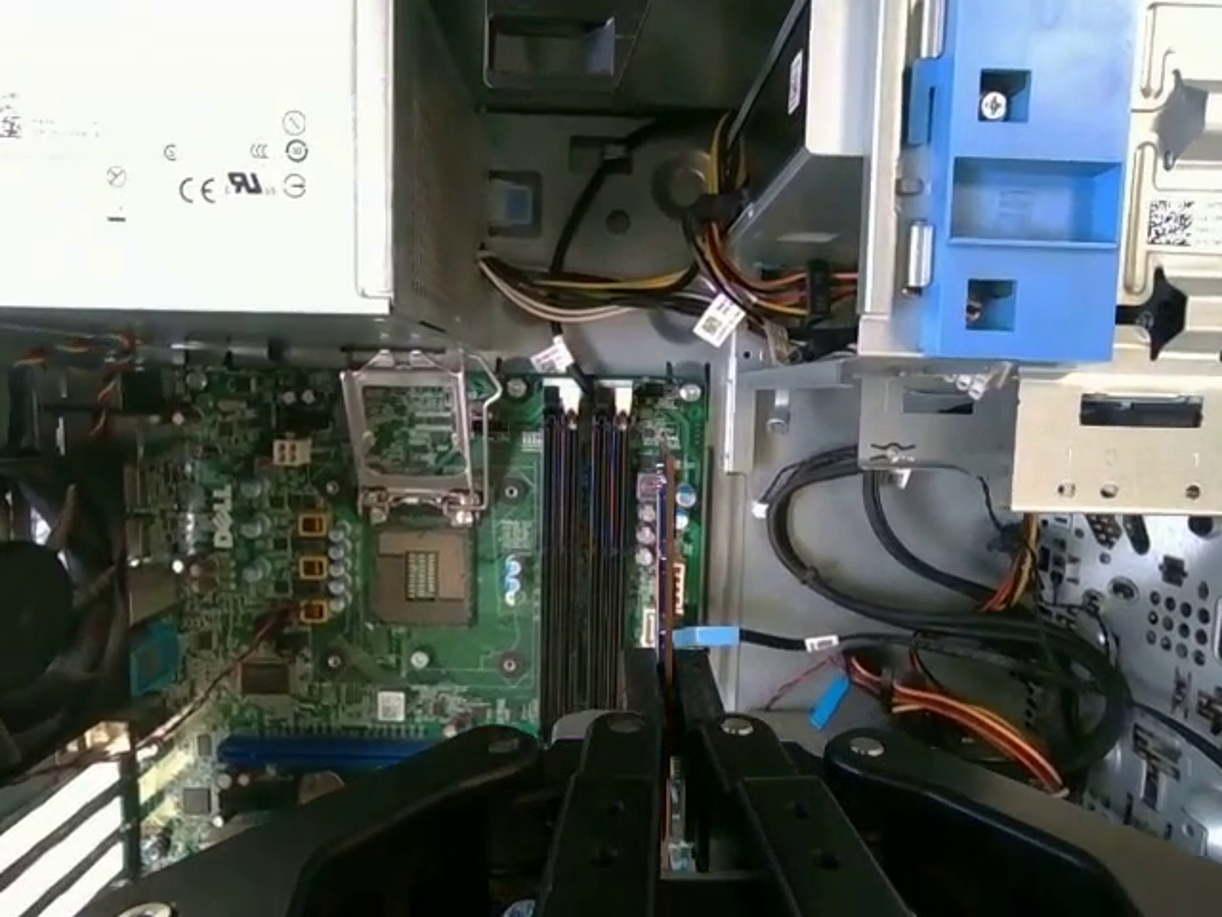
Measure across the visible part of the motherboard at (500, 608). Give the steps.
Actual span ≈ 22.7 cm
Edges: (162, 617), (700, 603)
Apparent span = √((700 − 162)² + (617 − 603)²) = 538 px
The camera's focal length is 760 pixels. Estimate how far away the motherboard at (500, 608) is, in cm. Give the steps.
Distance from the camera = focal length × actual span / apparent span = 760 × 22.7 / 538 = 32.1 cm
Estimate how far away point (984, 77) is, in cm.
15.9
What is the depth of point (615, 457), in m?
0.309
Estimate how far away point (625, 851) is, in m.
0.081
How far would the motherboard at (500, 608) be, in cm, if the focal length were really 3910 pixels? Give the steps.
Distance from the camera = focal length × actual span / apparent span = 3910 × 22.7 / 538 = 165.0 cm
